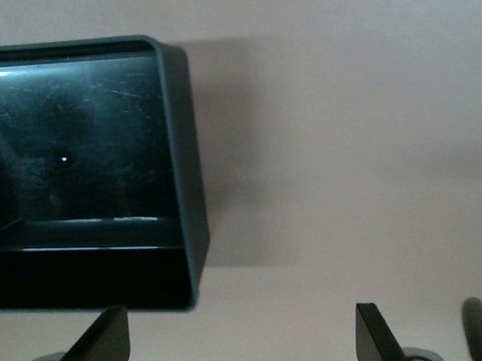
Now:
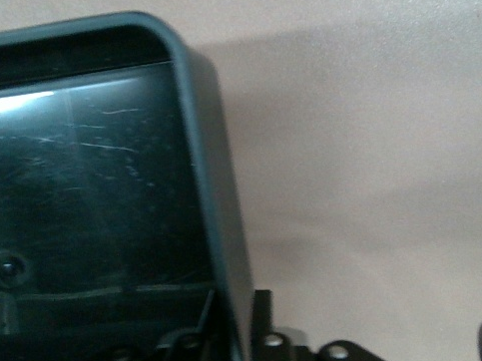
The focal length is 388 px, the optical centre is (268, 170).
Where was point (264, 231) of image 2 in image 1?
[214, 147]
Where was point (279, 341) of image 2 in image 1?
on the gripper
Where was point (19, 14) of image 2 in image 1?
[86, 13]
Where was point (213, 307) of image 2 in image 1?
on the gripper
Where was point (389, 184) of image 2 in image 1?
[284, 124]
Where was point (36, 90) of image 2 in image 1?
[94, 55]
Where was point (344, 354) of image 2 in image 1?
on the gripper
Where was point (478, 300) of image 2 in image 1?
[335, 199]
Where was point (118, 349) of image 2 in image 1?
on the gripper
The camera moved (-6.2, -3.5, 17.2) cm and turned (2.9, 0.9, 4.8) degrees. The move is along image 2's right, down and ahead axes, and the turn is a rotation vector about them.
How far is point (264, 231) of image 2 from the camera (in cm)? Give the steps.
In image 1: (214, 147)
Lens distortion: small
Without the rotation = (214, 147) rotated by (-2.9, -0.9, -4.8) degrees = (207, 171)
Disparity in y = 171 − 231 = -60 px
Pixels from centre = 171 − 170 = 1 px
Depth = (focal length × move down − pixels from centre × move ahead) / disparity = (388 × (-3.5) − 1 × 17.2) / (-60) = (-1358 − 17.2) / (-60) = -1375.2 / (-60) = 22.9 cm
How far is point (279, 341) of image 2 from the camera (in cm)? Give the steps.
In image 1: it moves with the camera, so can't triangulate
Estimated depth ≈ 11.7 cm
